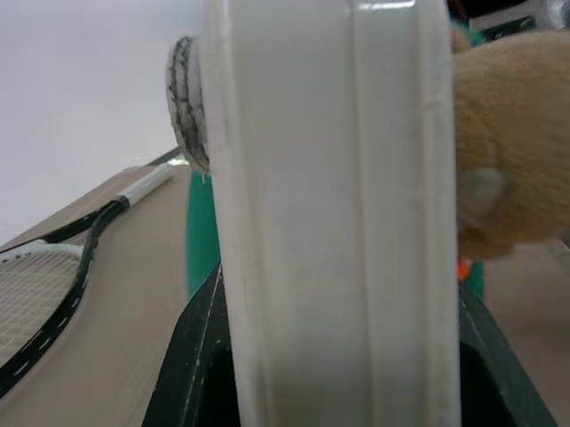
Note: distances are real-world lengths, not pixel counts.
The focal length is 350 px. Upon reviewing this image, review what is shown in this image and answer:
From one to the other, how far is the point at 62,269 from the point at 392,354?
515 mm

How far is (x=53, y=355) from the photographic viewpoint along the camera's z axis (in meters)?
0.34

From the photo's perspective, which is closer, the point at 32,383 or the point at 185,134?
the point at 185,134

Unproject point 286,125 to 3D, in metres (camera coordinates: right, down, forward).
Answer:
(0.000, -0.014, 0.057)

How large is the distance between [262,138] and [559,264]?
0.40 meters

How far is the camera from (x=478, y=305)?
0.07 metres

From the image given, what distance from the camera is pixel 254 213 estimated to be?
0.06 meters

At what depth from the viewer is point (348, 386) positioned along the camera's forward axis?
59 mm

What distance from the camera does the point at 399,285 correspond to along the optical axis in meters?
0.06

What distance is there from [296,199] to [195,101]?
0.096 ft

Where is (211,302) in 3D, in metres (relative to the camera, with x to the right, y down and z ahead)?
(-0.015, 0.018, 0.072)

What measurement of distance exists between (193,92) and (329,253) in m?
0.04

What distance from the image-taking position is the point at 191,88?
0.222 ft

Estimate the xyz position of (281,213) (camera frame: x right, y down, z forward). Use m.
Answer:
(0.000, 0.000, 0.057)

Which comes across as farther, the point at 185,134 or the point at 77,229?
the point at 77,229

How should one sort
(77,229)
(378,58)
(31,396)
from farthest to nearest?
(77,229) → (31,396) → (378,58)

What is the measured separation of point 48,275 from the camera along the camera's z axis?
0.46 meters

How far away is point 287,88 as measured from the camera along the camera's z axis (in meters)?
0.06

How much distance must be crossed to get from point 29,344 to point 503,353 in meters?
0.40

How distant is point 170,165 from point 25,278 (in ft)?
1.19

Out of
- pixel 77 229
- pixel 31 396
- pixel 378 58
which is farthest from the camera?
pixel 77 229

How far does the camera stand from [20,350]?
32.5cm

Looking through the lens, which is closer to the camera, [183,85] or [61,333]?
[183,85]
